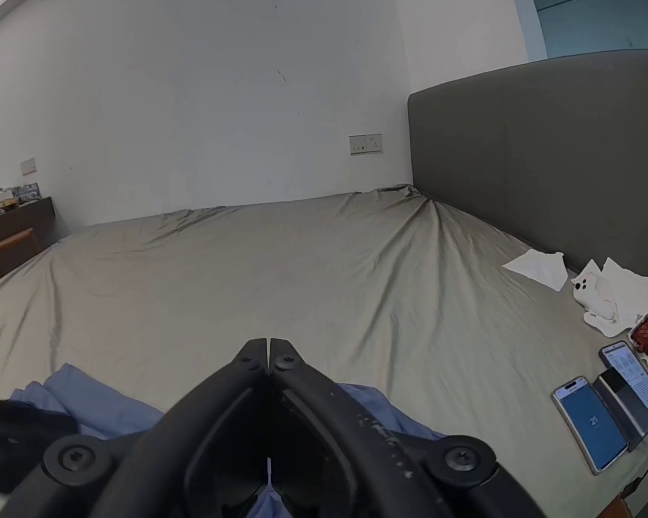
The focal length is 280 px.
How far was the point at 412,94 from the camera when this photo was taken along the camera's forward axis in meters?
1.202

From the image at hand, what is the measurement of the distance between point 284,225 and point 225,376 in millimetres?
987

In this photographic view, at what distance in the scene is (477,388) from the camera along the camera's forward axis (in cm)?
33.7

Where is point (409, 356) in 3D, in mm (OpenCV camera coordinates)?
(137, 154, 414)

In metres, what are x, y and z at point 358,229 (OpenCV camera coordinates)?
(0.118, -0.098, 0.939)

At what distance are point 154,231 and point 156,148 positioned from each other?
1.649 ft

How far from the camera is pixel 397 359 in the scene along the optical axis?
16.24 inches

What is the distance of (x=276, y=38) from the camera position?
1.076 meters

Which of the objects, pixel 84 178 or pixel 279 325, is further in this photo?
pixel 84 178

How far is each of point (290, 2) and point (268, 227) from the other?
1184mm

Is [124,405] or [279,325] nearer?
[124,405]

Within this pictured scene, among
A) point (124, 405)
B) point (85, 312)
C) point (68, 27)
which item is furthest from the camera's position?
point (68, 27)

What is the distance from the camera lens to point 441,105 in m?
0.966

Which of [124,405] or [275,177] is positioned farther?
[275,177]

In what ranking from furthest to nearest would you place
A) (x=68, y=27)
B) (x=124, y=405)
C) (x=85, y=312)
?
(x=68, y=27) → (x=85, y=312) → (x=124, y=405)

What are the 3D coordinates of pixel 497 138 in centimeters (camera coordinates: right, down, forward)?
(55.6, -34.4, 71.4)

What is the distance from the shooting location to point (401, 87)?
4.153 ft

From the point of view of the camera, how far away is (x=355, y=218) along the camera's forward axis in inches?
41.58

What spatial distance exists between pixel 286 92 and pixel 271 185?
19.41 inches

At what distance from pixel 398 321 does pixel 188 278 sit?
53.6cm

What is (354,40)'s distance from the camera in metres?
1.133

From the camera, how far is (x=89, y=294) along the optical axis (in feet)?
1.922

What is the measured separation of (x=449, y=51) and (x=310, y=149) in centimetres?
82.7
